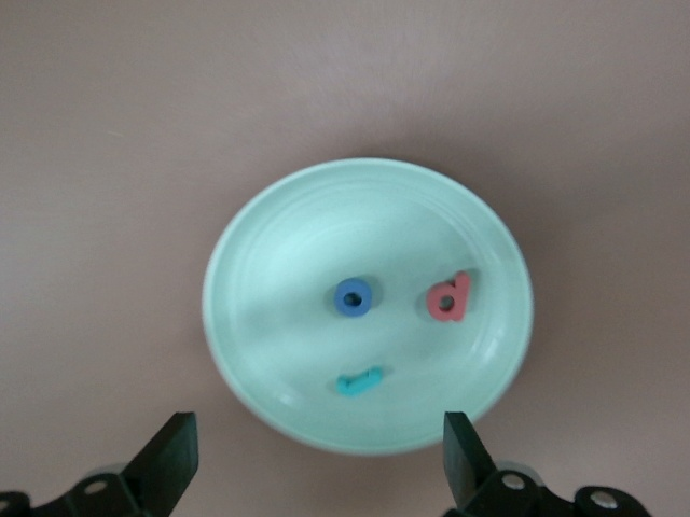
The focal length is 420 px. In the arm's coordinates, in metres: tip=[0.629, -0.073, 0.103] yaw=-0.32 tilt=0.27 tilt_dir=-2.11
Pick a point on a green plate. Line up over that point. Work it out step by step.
Green plate: at (389, 223)
Where the gripper would land: (341, 306)
Error right in the picture ≈ 0.030 m
Error up in the picture ≈ 0.050 m
Picture right, in the arm's axes = (cos(yaw), sin(yaw)) = (cos(-0.32), sin(-0.32)) = (0.949, -0.315)
Picture up, in the arm's axes = (-sin(yaw), cos(yaw)) = (0.315, 0.949)
Move = error right × picture right + error up × picture up = 0.030 × (0.949, -0.315) + 0.050 × (0.315, 0.949) = (0.044, 0.038) m
Goal = tip + move = (0.629, -0.073) + (0.044, 0.038) = (0.673, -0.035) m
Distance to move = √(0.044² + 0.038²) = 0.058 m
Lined up already (within 0.02 m)? 0.058 ≥ 0.02, so no
